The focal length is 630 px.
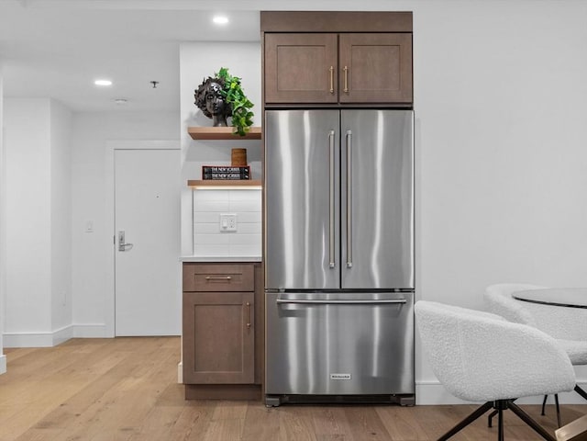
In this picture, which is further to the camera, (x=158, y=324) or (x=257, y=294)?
(x=158, y=324)

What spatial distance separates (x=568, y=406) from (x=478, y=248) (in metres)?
1.08

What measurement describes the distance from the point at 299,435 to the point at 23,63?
354 centimetres

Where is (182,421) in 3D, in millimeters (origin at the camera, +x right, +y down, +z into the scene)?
(-613, 1112, 3498)

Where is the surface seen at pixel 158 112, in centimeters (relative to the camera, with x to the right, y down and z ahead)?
(-145, -116, 677)

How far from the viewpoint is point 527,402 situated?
12.5 ft

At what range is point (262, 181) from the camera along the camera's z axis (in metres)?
3.81

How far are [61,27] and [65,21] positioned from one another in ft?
0.39

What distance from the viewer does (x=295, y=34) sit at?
150 inches

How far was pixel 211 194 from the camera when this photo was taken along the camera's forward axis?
13.9ft

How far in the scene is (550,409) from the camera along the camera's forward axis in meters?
3.71

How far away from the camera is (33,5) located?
12.1ft

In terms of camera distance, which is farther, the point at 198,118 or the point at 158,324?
the point at 158,324

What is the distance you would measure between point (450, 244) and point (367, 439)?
1.32 m

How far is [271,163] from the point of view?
3760mm

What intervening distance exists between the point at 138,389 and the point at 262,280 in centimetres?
123

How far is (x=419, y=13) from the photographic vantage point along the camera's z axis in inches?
151

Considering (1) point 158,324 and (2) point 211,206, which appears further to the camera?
(1) point 158,324

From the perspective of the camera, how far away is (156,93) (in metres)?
5.88

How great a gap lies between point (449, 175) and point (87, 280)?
433 centimetres

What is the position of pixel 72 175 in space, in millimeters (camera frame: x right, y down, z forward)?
(-2354, -475, 6730)
